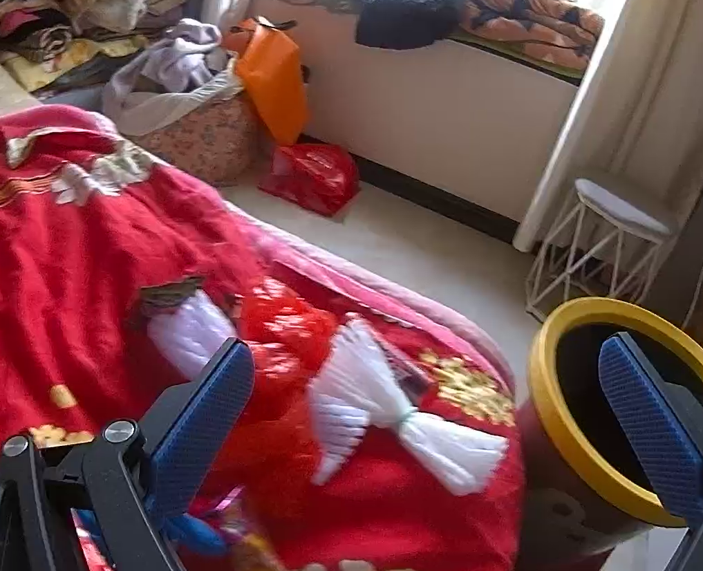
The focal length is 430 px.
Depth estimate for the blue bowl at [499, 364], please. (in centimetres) I can't answer that: there isn't a blue bowl in the photo.
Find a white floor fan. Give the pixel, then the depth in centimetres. The camera can't see the white floor fan from here.
Judging by depth only, is the spot at pixel [549, 287] nearer to the viewer than the crumpled red plastic wrapper at [283, 333]? (yes/no) No.
